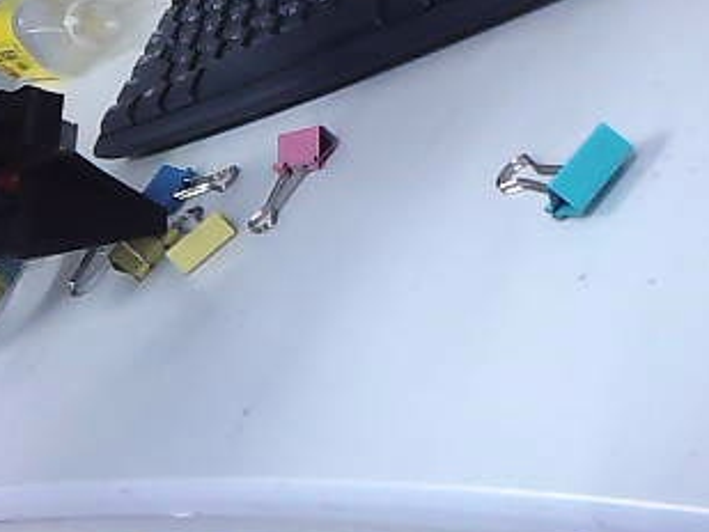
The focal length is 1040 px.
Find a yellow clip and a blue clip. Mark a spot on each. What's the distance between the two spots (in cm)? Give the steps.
Yellow clip: at (214, 232), depth ≈ 40.5 cm
Blue clip: at (577, 182), depth ≈ 28.4 cm
Difference in the image plane ≈ 12.6 cm
Depth difference = 40.5 - 28.4 = 12.1 cm
Straight-line distance = √(difference in the image plane² + depth difference²) = √(12.6² + 12.1²) = 17.5 cm
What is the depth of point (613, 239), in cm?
27.4
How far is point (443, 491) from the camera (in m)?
0.24
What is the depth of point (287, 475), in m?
0.28
